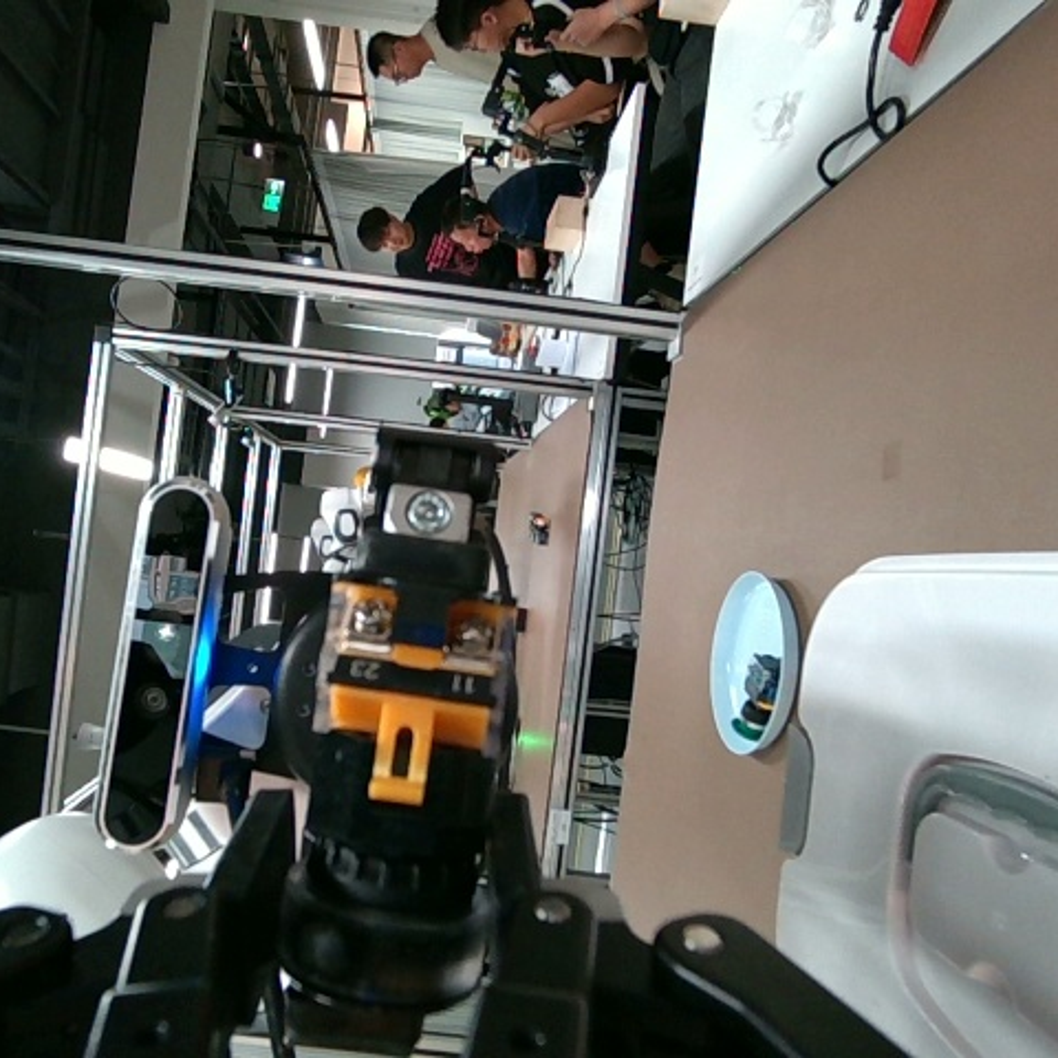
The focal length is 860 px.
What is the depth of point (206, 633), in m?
0.292
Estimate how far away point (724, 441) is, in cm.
108.0
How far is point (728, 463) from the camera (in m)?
1.050
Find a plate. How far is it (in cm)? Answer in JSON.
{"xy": [757, 629], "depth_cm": 85.2}
